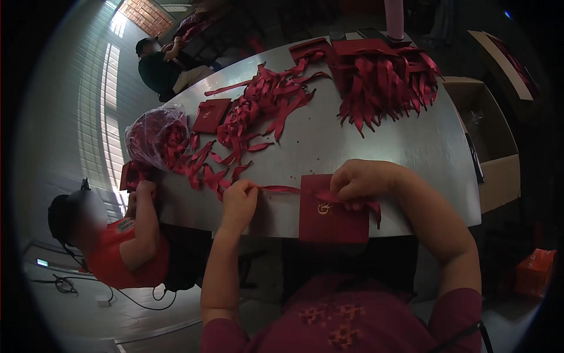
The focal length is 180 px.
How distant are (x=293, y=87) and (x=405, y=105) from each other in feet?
1.006

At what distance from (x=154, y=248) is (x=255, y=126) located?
0.491 m

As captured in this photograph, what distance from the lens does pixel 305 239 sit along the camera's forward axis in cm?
35.8

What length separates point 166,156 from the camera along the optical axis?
0.571m

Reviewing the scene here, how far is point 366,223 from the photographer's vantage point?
325 millimetres

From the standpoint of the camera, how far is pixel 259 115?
49.8cm

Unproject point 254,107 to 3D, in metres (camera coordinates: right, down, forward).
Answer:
(-0.097, -0.220, 0.460)

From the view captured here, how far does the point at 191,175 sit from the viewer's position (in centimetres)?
52.5

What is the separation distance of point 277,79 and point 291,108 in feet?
0.396

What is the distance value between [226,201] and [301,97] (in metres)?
0.325

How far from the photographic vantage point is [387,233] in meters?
0.369

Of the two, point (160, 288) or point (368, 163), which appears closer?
point (368, 163)

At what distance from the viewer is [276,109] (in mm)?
470

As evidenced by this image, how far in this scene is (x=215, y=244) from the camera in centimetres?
32.9

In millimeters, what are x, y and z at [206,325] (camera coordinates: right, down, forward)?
(-162, 271, 249)

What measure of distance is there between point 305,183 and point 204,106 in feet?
1.634

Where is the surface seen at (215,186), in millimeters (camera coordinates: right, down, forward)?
(-209, -3, 482)

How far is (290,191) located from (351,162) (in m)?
0.161

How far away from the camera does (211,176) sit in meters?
0.490
